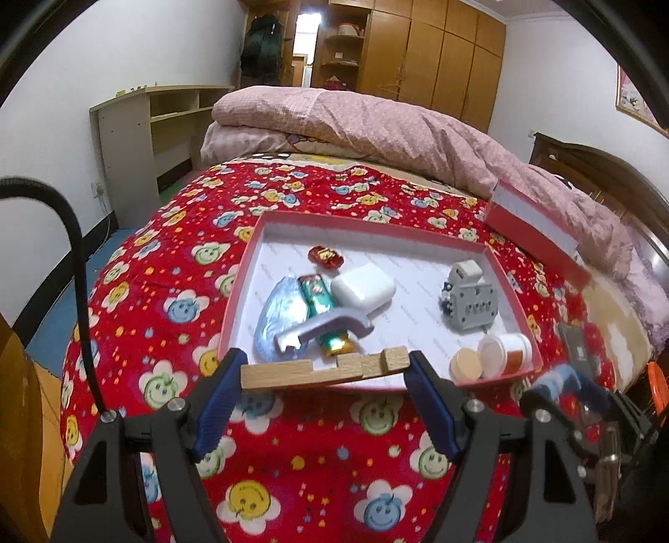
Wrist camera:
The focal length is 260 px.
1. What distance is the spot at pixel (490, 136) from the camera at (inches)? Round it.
About 86 in.
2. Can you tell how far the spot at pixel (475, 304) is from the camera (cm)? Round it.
About 22 cm.
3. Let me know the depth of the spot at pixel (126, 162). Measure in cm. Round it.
About 87 cm.
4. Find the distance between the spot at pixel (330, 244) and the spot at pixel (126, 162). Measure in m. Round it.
About 1.28 m.
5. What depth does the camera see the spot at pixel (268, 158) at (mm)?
About 605 mm.
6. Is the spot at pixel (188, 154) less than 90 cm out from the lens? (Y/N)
N.
